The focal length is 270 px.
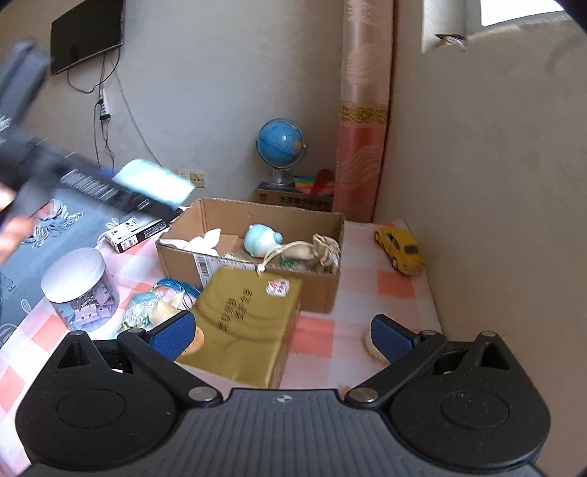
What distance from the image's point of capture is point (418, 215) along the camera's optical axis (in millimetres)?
460

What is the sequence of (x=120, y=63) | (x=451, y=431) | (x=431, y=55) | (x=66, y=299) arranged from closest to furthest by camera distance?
1. (x=451, y=431)
2. (x=66, y=299)
3. (x=431, y=55)
4. (x=120, y=63)

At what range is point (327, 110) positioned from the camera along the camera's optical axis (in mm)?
1103

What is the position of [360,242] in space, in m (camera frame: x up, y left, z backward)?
(0.014, -0.129, -0.455)

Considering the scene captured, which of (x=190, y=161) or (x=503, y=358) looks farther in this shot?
(x=190, y=161)

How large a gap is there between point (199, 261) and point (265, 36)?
1153 millimetres

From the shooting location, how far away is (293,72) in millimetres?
1026

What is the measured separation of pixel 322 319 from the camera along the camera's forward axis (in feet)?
1.026

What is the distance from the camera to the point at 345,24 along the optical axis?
612 mm

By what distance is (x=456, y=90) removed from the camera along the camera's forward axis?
282mm

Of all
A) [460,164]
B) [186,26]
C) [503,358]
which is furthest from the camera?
[186,26]

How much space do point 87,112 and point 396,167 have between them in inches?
68.93

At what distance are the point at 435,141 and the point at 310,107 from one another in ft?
2.855

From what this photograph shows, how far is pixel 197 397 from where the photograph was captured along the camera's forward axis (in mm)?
53

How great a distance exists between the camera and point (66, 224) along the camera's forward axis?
0.659 metres

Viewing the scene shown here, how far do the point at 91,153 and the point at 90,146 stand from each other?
0.050 meters

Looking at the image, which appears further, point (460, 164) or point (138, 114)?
point (138, 114)

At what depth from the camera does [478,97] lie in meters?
0.227

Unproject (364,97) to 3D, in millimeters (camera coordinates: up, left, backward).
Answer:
(454, -236, -696)

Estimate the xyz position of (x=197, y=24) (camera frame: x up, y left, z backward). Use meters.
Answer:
(1.076, 0.415, -0.919)

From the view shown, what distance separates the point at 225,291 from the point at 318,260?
0.349ft

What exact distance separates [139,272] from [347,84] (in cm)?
73.2

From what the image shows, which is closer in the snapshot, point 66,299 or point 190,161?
point 66,299
